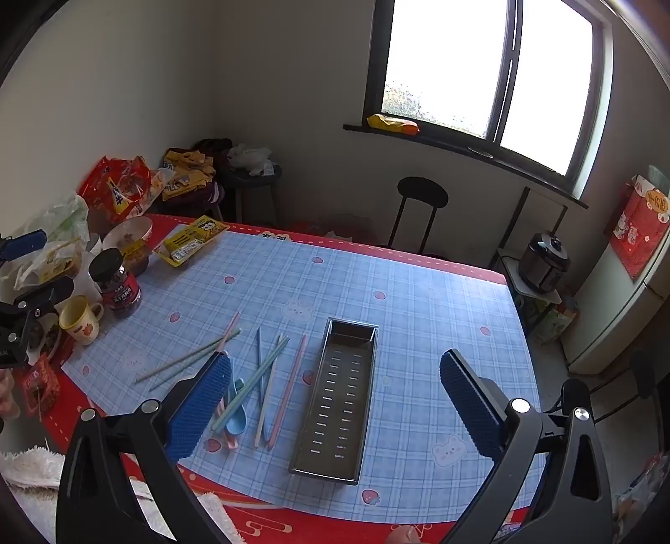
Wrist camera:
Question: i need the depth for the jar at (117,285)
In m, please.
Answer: 0.411 meters

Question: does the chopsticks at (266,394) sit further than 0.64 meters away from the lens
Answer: no

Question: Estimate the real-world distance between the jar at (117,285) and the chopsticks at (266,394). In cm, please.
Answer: 39.8 centimeters

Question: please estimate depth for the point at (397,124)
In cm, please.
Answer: 104.5 centimeters

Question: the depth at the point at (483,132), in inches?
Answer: 42.0 inches

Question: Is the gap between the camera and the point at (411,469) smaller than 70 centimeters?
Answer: yes

